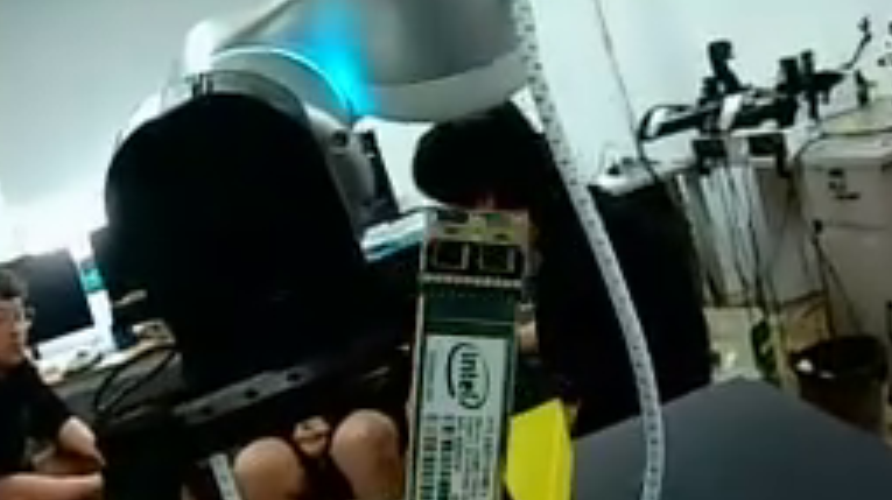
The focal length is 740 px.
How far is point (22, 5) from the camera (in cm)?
259.1
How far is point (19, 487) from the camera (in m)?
1.41
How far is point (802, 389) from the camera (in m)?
1.77
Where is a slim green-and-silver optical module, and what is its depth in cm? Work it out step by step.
Location: (463, 400)
Edges: (415, 399), (509, 405)
Size in pixels = √((509 - 415)² + (405 - 399)²) = 94 px
True size ≈ 1.3 cm
Depth = focal length × true size / size in pixels = 740 × 1.3 / 94 = 10.2 cm
